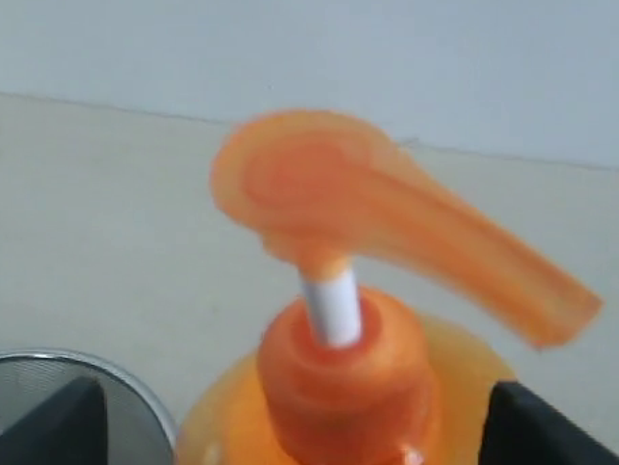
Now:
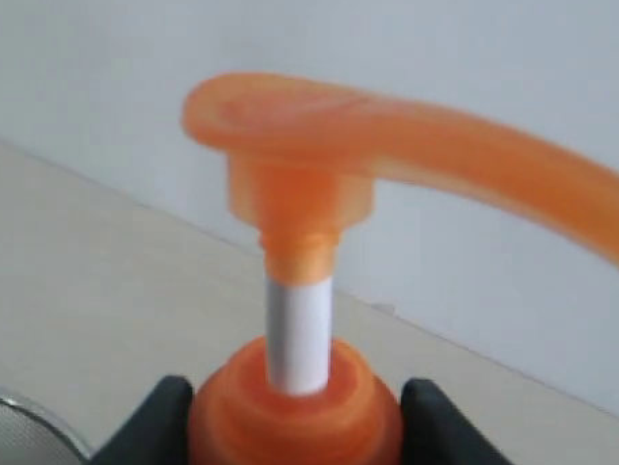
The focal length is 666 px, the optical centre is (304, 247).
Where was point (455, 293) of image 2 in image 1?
[466, 99]
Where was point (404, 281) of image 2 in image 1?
[412, 104]
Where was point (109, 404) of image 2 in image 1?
[163, 318]
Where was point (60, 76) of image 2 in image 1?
[13, 13]
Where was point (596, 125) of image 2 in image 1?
out of view
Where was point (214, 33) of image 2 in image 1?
out of view
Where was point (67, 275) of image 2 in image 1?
[94, 208]
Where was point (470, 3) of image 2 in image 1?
out of view
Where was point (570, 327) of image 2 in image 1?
[593, 95]
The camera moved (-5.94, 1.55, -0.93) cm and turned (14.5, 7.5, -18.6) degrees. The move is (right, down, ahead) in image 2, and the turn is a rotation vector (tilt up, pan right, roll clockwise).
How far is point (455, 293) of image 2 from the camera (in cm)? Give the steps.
In image 1: (466, 99)
Lens distortion: small
Corrected for the turn = (466, 99) rotated by (-14.5, -7.5, 18.6) degrees = (386, 312)
Shift in x = 386 - 455 = -69 px
Pixels from centre = 386 - 304 = 82 px
Depth = (focal length * move right - pixels from centre * move ahead) / shift = (666 * (-5.94) - 82 * (-0.93)) / (-69) = (-3956.04 - (-76.26)) / (-69) = -3879.78 / (-69) = 56.2 cm
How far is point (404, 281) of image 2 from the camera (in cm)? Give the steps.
In image 1: (412, 104)
Lens distortion: small
Corrected for the turn = (412, 104) rotated by (-14.5, -7.5, 18.6) degrees = (336, 299)
Shift in x = 336 - 404 = -68 px
Pixels from centre = 336 - 304 = 32 px
Depth = (focal length * move right - pixels from centre * move ahead) / shift = (666 * (-5.94) - 32 * (-0.93)) / (-68) = (-3956.04 - (-29.76)) / (-68) = -3926.28 / (-68) = 57.7 cm
